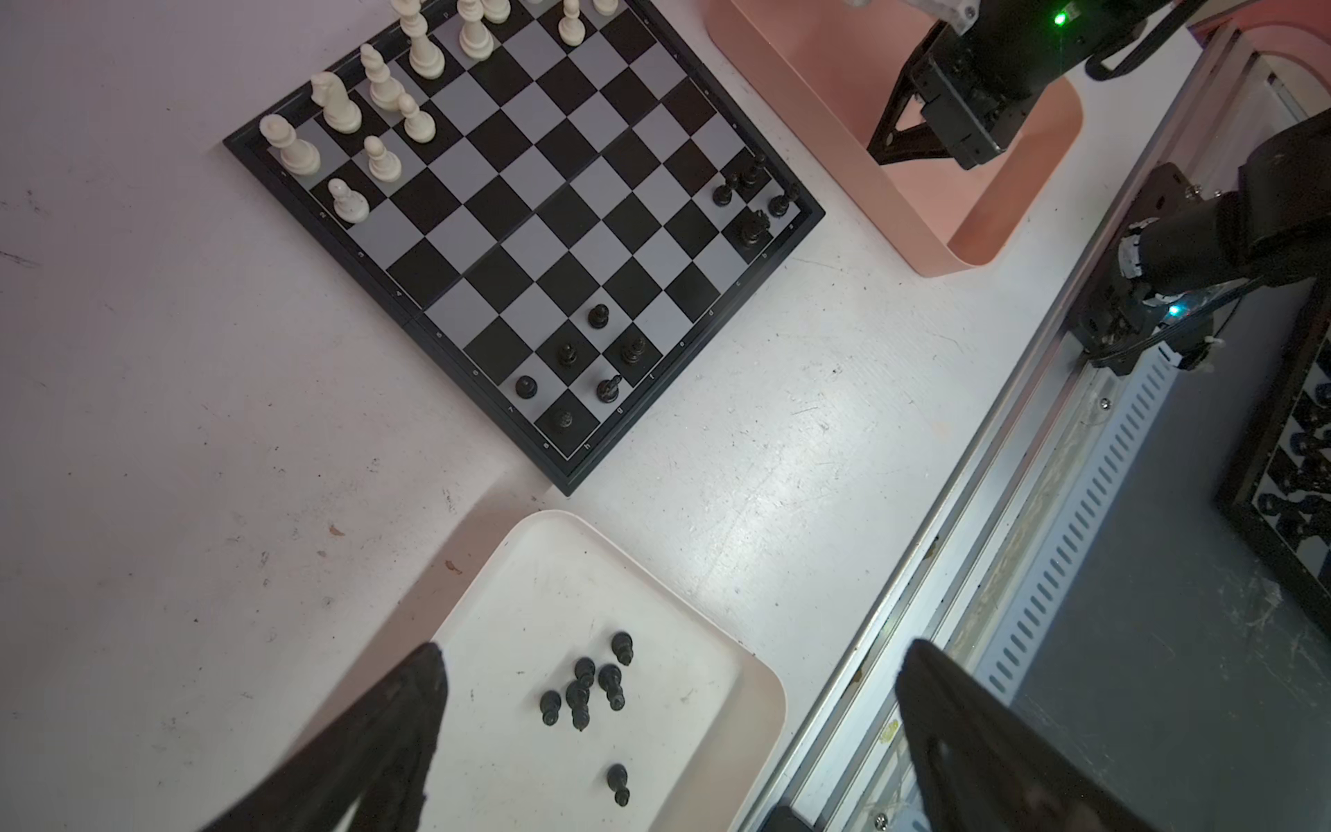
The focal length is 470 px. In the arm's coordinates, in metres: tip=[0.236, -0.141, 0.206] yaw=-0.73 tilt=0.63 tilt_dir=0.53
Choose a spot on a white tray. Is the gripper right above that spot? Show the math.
White tray: at (561, 591)
Where the gripper would land: (595, 543)
Gap right in the picture ≈ -0.019 m
Gap up in the picture ≈ -0.025 m
Picture right, in the arm's axes = (cos(yaw), sin(yaw)) = (cos(-0.73), sin(-0.73)) = (0.745, -0.667)
Picture up, in the arm's axes = (-sin(yaw), cos(yaw)) = (0.667, 0.745)
Move = gap right × picture right + gap up × picture up = -0.019 × (0.745, -0.667) + (-0.025) × (0.667, 0.745) = (-0.031, -0.006) m
Goal = tip + move = (0.236, -0.141) + (-0.031, -0.006) = (0.205, -0.147) m
Distance to move = √((-0.031)² + (-0.006)²) = 0.032 m
Lined up (within 0.02 m)? 0.032 ≥ 0.02, so no
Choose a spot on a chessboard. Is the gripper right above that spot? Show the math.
Chessboard: at (547, 218)
Where the gripper would land: (595, 543)
Gap right in the picture ≈ -0.032 m
Gap up in the picture ≈ 0.180 m
Picture right, in the arm's axes = (cos(yaw), sin(yaw)) = (cos(-0.73), sin(-0.73)) = (0.745, -0.667)
Picture up, in the arm's axes = (-sin(yaw), cos(yaw)) = (0.667, 0.745)
Move = gap right × picture right + gap up × picture up = -0.032 × (0.745, -0.667) + 0.180 × (0.667, 0.745) = (0.096, 0.155) m
Goal = tip + move = (0.236, -0.141) + (0.096, 0.155) = (0.332, 0.014) m
Distance to move = √(0.096² + 0.155²) = 0.182 m
Lined up (within 0.02 m)? 0.182 ≥ 0.02, so no
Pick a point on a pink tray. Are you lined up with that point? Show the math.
Pink tray: at (820, 53)
Where the gripper would land: (595, 543)
Gap right in the picture ≈ 0.165 m
Gap up in the picture ≈ 0.336 m
Picture right, in the arm's axes = (cos(yaw), sin(yaw)) = (cos(-0.73), sin(-0.73)) = (0.745, -0.667)
Picture up, in the arm's axes = (-sin(yaw), cos(yaw)) = (0.667, 0.745)
Move = gap right × picture right + gap up × picture up = 0.165 × (0.745, -0.667) + 0.336 × (0.667, 0.745) = (0.347, 0.140) m
Goal = tip + move = (0.236, -0.141) + (0.347, 0.140) = (0.583, -0.001) m
Distance to move = √(0.347² + 0.140²) = 0.374 m
Lined up (within 0.02 m)? 0.374 ≥ 0.02, so no
